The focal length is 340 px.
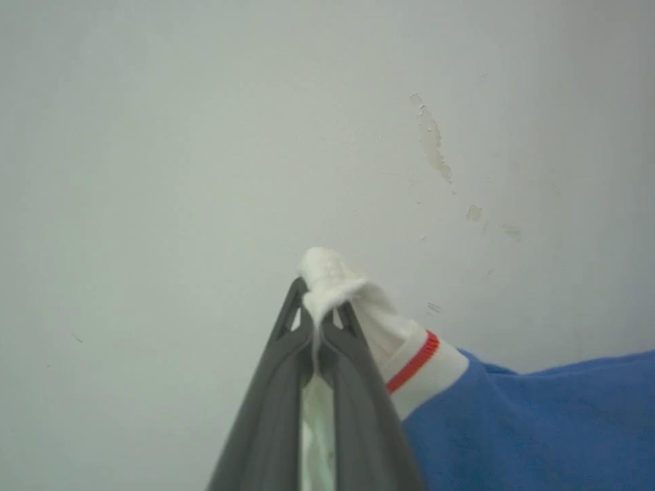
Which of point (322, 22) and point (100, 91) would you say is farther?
point (322, 22)

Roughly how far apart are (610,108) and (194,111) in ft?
1.415

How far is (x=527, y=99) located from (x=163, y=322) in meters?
0.429

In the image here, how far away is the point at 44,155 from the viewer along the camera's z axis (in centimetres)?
26.7

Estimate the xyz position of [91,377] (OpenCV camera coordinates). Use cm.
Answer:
(-20.8, 11.7, 29.5)

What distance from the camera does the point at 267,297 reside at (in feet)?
1.043

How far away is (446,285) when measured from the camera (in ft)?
1.152

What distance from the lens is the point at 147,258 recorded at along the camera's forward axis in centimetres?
29.7

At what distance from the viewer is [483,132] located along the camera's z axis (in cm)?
35.3

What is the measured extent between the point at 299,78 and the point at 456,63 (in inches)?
6.73

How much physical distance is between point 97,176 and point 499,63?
0.412 meters

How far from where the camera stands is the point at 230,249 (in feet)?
1.025

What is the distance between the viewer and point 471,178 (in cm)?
35.2

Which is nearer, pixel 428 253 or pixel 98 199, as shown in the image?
pixel 98 199

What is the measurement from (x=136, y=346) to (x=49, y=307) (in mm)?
78

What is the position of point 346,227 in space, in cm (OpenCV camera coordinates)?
(1.9, -1.8, 33.5)

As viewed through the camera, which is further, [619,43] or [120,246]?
[619,43]

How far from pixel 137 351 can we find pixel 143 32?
0.908 ft

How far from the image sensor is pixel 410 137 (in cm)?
34.6

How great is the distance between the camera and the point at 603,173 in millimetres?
348

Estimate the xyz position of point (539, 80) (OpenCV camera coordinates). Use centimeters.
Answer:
(22.8, -17.9, 34.9)
